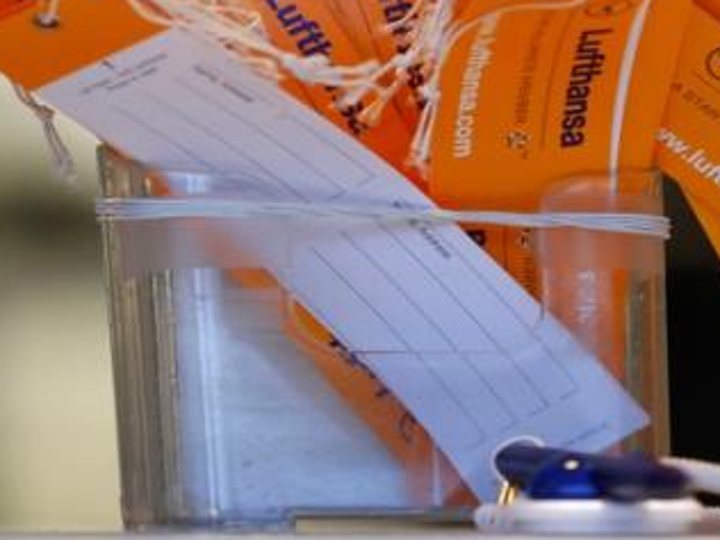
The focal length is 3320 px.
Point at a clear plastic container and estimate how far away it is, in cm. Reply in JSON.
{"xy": [295, 381], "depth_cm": 77.0}
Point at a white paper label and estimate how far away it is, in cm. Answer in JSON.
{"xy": [361, 265], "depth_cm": 76.8}
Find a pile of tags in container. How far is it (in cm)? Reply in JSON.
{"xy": [532, 94], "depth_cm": 77.0}
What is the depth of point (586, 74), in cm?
77.1
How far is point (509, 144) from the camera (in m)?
0.772
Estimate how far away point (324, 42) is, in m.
0.785
